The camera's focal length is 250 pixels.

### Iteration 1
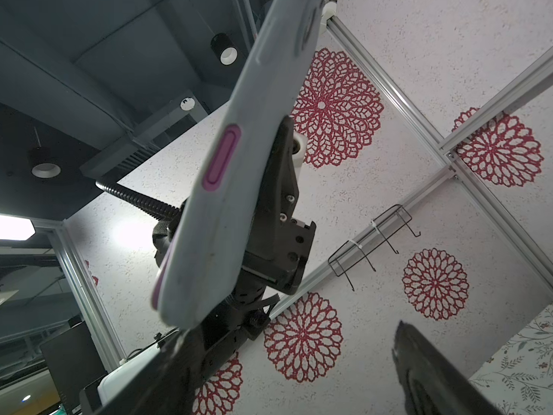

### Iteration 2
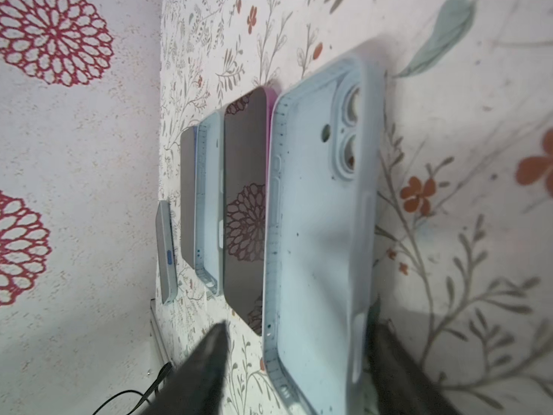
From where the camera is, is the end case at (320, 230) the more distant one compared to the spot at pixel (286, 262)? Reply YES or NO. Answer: NO
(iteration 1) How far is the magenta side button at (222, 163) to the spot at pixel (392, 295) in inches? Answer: approx 27.5 inches
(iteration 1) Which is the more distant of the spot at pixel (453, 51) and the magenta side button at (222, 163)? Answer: The spot at pixel (453, 51), I'd say.
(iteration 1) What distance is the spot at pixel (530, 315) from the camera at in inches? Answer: Estimated at 23.2 inches.
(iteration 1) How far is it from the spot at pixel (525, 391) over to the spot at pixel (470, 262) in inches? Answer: I get 11.0 inches.
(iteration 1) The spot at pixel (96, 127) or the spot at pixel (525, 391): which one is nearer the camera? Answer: The spot at pixel (525, 391) sits closer.
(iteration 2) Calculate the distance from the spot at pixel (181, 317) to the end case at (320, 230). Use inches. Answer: 12.6 inches or so.
